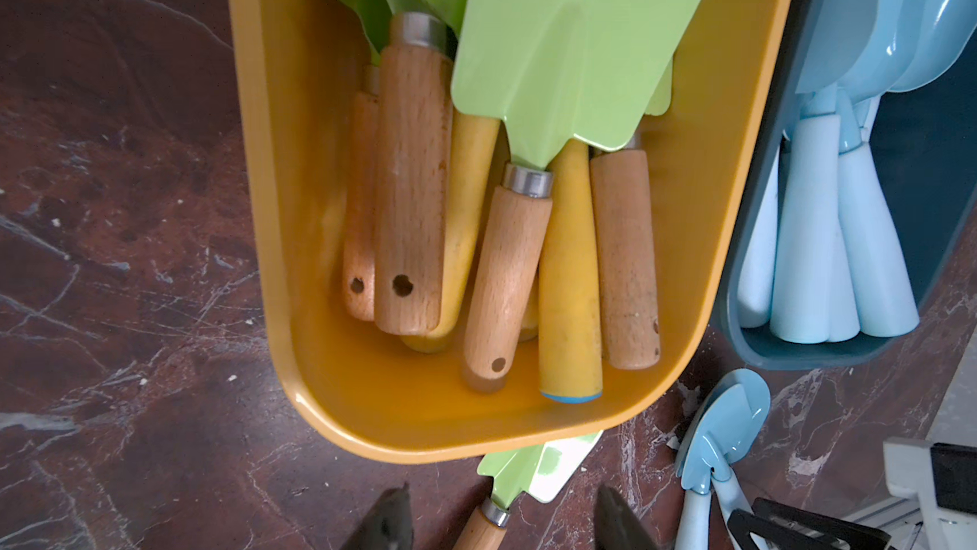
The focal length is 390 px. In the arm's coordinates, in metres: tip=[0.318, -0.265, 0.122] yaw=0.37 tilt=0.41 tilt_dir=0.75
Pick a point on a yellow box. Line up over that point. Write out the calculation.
Yellow box: at (386, 400)
Spot straight below the gripper: (429, 351)
Error right in the picture: about -0.021 m
Error up in the picture: about -0.005 m
Picture right, in the arm's axes = (cos(yaw), sin(yaw)) = (cos(0.37), sin(0.37)) = (0.932, 0.362)
Picture up, in the arm's axes = (-sin(yaw), cos(yaw)) = (-0.362, 0.932)
Move = error right * picture right + error up * picture up = -0.021 * (0.932, 0.362) + (-0.005) * (-0.362, 0.932) = (-0.018, -0.012) m
Goal = tip + move = (0.318, -0.265) + (-0.018, -0.012) = (0.300, -0.277) m
Distance to move = sqrt((-0.018)^2 + (-0.012)^2) = 0.022 m
Already lined up (within 0.02 m)? 0.022 >= 0.02, so no
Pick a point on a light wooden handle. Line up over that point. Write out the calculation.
Light wooden handle: at (618, 171)
Spot straight below the gripper: (429, 351)
Error right in the picture: about 0.071 m
Error up in the picture: about 0.072 m
Picture right, in the arm's axes = (cos(yaw), sin(yaw)) = (cos(0.37), sin(0.37)) = (0.932, 0.362)
Picture up, in the arm's axes = (-sin(yaw), cos(yaw)) = (-0.362, 0.932)
Move = error right * picture right + error up * picture up = 0.071 * (0.932, 0.362) + 0.072 * (-0.362, 0.932) = (0.040, 0.093) m
Goal = tip + move = (0.318, -0.265) + (0.040, 0.093) = (0.358, -0.172) m
Distance to move = sqrt(0.040^2 + 0.093^2) = 0.101 m
Already lined up (within 0.02 m)? 0.101 >= 0.02, so no
